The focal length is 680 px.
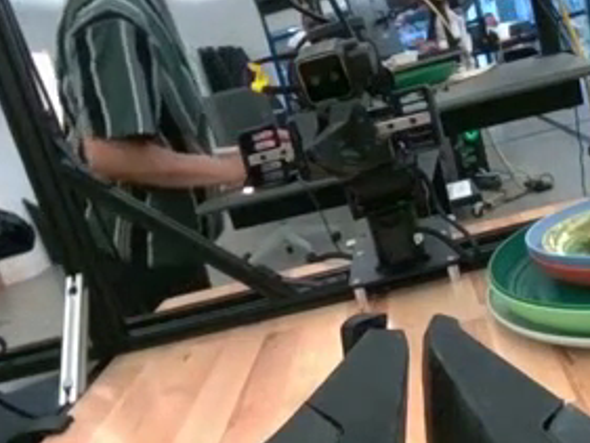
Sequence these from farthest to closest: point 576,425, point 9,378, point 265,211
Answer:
point 265,211 → point 9,378 → point 576,425

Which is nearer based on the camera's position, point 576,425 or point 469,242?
point 576,425

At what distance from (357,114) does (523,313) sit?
0.21 m

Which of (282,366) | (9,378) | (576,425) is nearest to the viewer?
(576,425)

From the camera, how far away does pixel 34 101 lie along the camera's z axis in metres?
0.77

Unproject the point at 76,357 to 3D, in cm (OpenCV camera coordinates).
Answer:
(-22.8, 14.4, 73.8)

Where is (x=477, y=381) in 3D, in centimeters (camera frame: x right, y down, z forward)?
(2.2, 1.9, 7.9)

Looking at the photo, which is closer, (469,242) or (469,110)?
(469,242)

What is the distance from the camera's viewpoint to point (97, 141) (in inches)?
43.20

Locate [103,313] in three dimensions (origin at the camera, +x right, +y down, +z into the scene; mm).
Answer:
(-217, 106, 805)

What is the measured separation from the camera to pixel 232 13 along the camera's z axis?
16.096ft

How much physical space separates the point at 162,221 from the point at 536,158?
3259 mm

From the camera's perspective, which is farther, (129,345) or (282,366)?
(129,345)

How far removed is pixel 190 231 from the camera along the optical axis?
777 mm

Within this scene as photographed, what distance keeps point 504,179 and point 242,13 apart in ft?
7.80

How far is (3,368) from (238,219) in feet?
1.70

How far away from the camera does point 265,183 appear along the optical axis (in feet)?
2.13

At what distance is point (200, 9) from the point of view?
16.121 feet

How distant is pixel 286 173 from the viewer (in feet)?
2.09

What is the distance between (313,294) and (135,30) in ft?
1.92

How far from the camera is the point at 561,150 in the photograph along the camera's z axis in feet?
11.95

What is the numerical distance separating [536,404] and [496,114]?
43.29 inches

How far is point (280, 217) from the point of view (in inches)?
49.28
